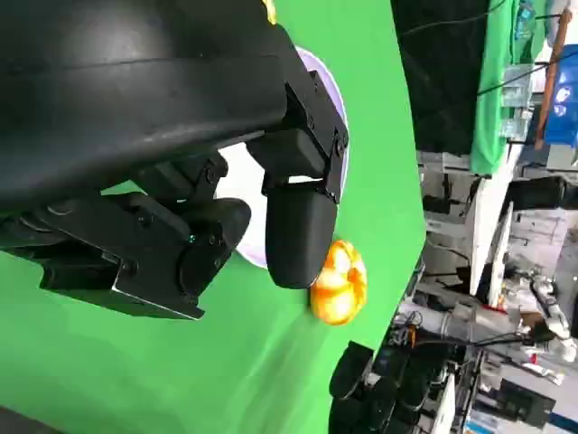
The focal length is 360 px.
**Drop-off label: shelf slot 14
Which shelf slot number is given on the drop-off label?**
The label gives shelf slot 14.

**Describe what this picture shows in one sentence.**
A black robot gripper reaches over a green surface with a pale plate and a shiny orange-and-white bread-like item, with a cluttered workspace in the background.

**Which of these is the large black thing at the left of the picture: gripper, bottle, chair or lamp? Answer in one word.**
Gripper

**dist pixel (552, 221) to the orange-and-white bread near (339, 283)? No need to be exact.**
297 cm

**Please report the distance between the lens and the orange-and-white bread near (339, 283). No need to be exact.**
42 cm

**At what distance from the camera does the point near (136, 363) appear? No need to be exact.**
25 cm

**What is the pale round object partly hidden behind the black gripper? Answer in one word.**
Plate

